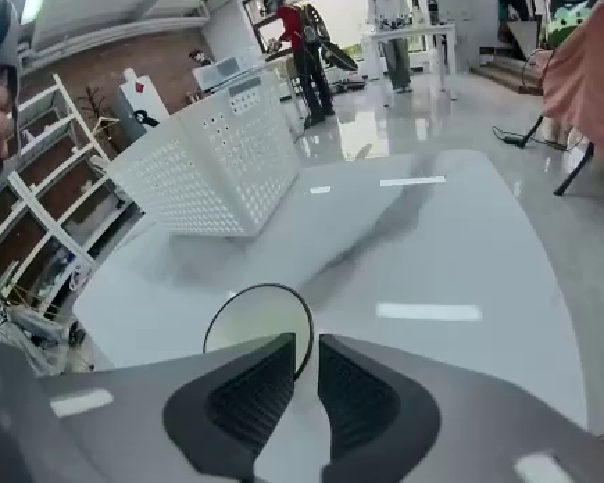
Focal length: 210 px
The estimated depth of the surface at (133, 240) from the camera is 55 cm.
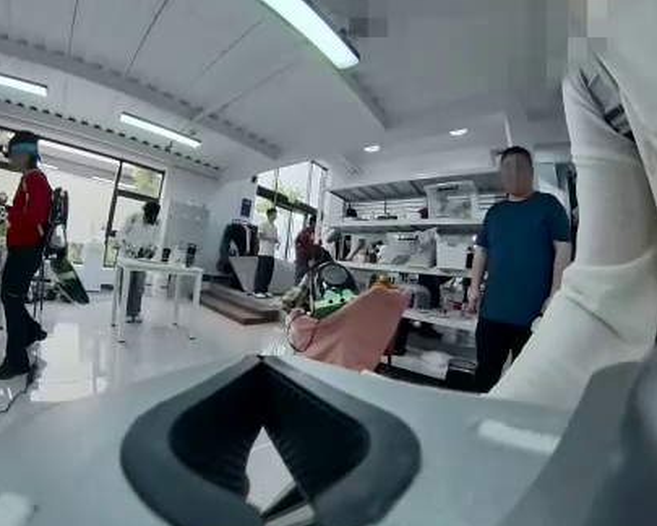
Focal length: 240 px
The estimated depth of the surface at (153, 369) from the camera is 146 cm.
